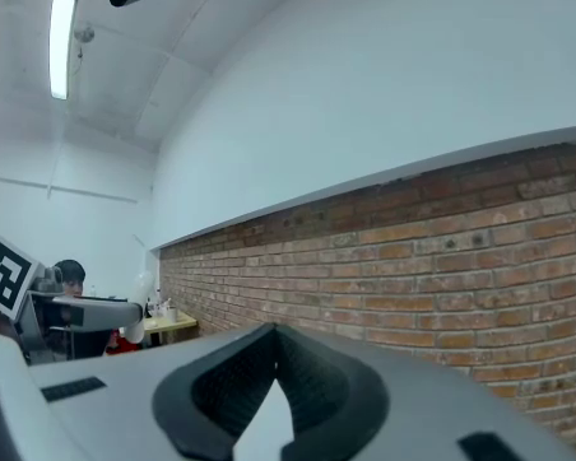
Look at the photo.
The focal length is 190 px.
viewer distance to the surface at (181, 324)	50 inches
deeper object, the surface at (301, 226) vs the surface at (437, 264)	The surface at (301, 226)
estimated depth of the surface at (441, 294)	19 inches
deeper of the surface at (190, 105) and the surface at (363, 246)	The surface at (190, 105)
the surface at (139, 302) depth from viewpoint	7 inches
the surface at (441, 294) to the surface at (437, 264) straight line	4 inches
distance the surface at (190, 105) to the surface at (181, 324)	82 inches
